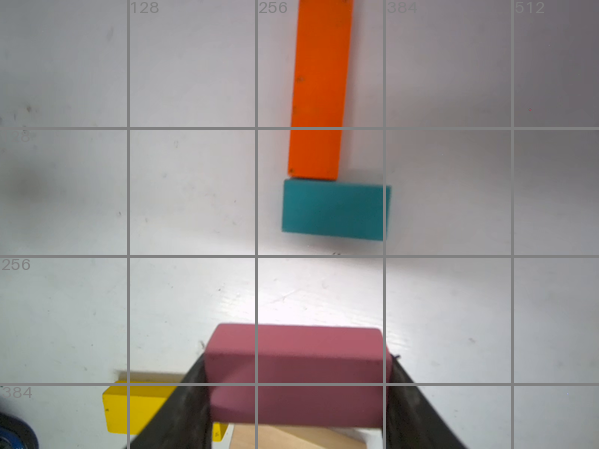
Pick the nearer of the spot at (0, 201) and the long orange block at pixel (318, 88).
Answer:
the long orange block at pixel (318, 88)
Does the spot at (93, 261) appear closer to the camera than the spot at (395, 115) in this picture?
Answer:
no
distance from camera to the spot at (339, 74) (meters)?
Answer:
0.133 m
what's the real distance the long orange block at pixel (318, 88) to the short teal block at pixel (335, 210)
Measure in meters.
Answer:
0.061 m
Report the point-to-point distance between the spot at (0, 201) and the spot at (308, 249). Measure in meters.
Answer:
0.227 m
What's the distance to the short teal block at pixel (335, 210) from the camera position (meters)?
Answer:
0.140 m
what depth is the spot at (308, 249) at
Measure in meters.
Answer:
0.157 m
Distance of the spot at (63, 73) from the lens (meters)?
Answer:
0.160 m
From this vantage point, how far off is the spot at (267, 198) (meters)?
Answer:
0.156 m
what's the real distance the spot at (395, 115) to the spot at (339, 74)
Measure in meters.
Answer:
0.039 m
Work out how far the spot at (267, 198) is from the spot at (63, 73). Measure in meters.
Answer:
0.156 m
